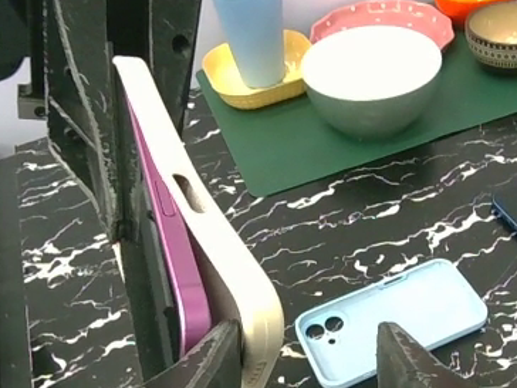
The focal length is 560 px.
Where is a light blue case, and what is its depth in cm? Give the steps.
Pixel: (431, 300)
Edge pixels: (308, 357), (469, 286)
Size in pixels = sqrt((469 - 308)^2 + (357 - 286)^2) = 176 px
Actual size ≈ 15.3 cm
Depth = focal length * actual size / size in pixels = 560 * 15.3 / 176 = 48.7 cm
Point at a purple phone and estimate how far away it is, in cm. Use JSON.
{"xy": [185, 276], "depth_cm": 14.1}
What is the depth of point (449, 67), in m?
0.717
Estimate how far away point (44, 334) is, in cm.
50.8
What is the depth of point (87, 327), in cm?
50.7
